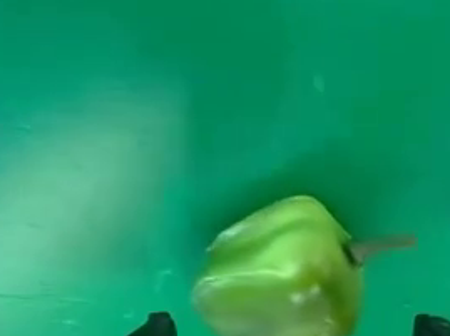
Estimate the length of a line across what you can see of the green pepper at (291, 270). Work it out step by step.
Actual size ~ 3.3 cm
Endpoints: (229, 226), (358, 317)
Size in pixels = sqrt((358 - 229)**2 + (317 - 226)**2) = 158 px
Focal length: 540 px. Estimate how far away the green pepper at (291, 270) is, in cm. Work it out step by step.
Distance = focal length * actual size / size in pixels = 540 * 3.3 / 158 = 11.3 cm
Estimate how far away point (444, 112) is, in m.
0.108
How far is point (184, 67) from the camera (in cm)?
10.1
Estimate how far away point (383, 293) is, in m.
0.136
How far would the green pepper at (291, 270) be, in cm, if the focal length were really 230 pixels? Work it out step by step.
Distance = focal length * actual size / size in pixels = 230 * 3.3 / 158 = 4.8 cm
